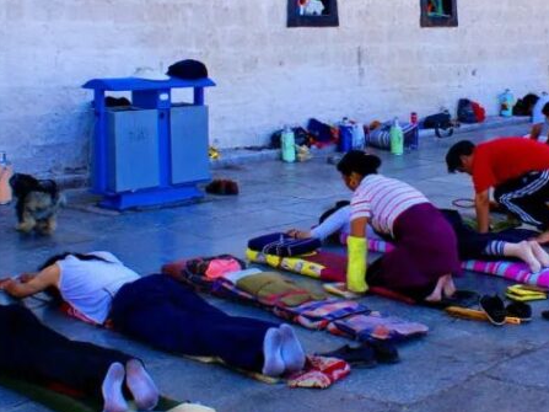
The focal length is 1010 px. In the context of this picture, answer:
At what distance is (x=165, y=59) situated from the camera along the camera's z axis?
37.8 ft

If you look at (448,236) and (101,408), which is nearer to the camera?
(101,408)

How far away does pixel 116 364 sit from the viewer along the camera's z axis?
4.50m

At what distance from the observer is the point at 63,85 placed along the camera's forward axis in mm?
10607

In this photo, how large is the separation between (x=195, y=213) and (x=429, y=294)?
140 inches

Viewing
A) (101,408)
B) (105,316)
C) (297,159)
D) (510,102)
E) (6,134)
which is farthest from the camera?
(510,102)

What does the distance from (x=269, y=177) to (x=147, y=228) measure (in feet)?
8.86

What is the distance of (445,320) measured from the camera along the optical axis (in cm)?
603

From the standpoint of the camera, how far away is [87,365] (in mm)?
4609

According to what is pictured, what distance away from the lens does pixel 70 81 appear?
10667mm

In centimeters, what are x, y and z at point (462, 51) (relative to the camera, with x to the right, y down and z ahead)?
(299, -246, 1574)

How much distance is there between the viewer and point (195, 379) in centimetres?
510

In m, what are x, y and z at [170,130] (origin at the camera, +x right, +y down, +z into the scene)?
(-0.98, -0.72, 9.68)

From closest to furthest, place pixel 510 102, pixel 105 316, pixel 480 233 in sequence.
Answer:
pixel 105 316 < pixel 480 233 < pixel 510 102

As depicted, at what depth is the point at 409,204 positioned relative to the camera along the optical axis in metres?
6.28

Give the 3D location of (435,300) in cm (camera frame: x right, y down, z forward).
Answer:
(100, 59, 622)

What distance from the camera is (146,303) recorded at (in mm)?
5593

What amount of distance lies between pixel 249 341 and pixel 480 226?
2.92m

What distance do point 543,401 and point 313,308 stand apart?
176 centimetres

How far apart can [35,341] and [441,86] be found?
446 inches

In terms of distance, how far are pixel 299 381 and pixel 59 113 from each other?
251 inches

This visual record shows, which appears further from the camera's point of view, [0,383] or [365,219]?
[365,219]
